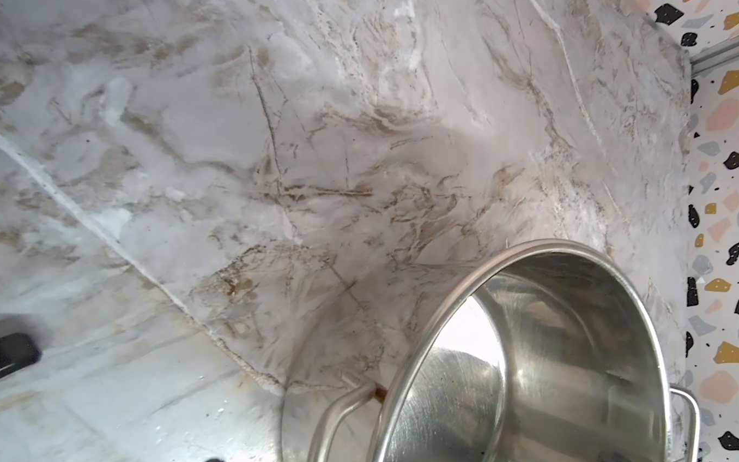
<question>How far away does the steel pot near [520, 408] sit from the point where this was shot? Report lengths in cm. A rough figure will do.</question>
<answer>36cm</answer>
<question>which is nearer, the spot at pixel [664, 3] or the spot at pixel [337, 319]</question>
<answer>The spot at pixel [337, 319]</answer>
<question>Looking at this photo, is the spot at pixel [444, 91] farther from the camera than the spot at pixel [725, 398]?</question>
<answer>No</answer>
